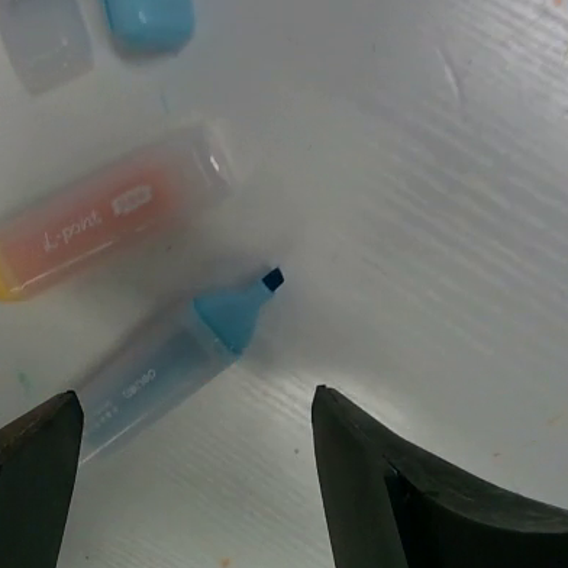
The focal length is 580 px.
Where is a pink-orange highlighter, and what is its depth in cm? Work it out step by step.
Pixel: (176, 176)
Endpoints: (67, 188), (100, 255)
Apparent span = sqrt((100 - 67)^2 + (255 - 188)^2) = 75 px
True span: about 2.3 cm
Distance from the camera = focal length * true span / apparent span = 580 * 2.3 / 75 = 17.8 cm
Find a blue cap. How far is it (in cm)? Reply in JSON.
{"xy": [228, 310], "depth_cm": 17.1}
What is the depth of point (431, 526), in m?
0.069
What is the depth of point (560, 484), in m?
0.176
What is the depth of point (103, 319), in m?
0.189
